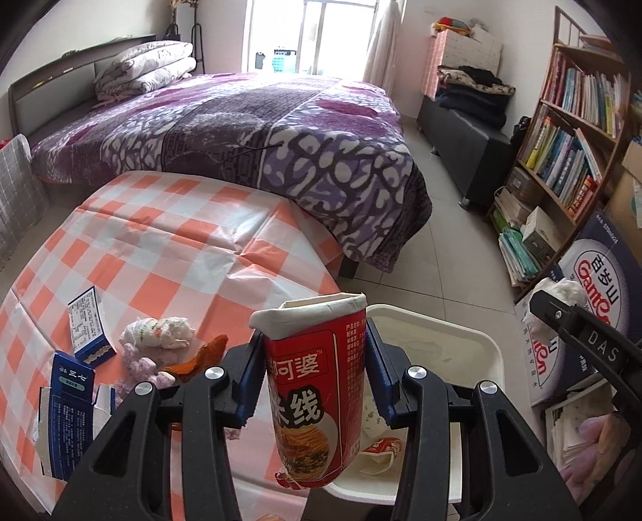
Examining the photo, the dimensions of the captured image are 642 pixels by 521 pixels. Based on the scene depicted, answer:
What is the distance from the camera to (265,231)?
356mm

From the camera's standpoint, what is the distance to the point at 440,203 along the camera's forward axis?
101.7 centimetres

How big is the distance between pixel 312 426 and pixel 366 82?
238.4cm

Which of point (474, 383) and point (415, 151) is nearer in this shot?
point (474, 383)

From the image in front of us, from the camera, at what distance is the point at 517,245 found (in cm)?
65.1

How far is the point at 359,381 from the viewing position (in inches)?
3.81

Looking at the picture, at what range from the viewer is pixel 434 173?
1250 mm

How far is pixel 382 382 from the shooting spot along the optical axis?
7.5 centimetres

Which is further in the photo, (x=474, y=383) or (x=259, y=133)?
(x=259, y=133)

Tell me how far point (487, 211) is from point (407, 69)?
5.224 feet

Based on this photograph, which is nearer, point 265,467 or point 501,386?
point 265,467

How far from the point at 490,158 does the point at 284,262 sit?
0.993 metres

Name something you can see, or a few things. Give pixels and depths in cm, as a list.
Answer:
- tissue wad (157, 332): 20.2 cm
- checked tablecloth (160, 249): 30.0 cm
- red noodle cup (313, 384): 8.3 cm
- orange scrap (200, 356): 20.3 cm
- purple cover (261, 132): 42.0 cm
- white bin (441, 325): 27.9 cm

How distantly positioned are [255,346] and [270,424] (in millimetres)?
151

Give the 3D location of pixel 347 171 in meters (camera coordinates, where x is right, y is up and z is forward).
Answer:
(0.056, 0.167, 0.415)

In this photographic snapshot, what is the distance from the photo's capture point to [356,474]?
1.029 ft

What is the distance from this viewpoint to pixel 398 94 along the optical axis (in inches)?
70.30

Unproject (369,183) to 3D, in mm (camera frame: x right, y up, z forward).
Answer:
(93, 143, 407)
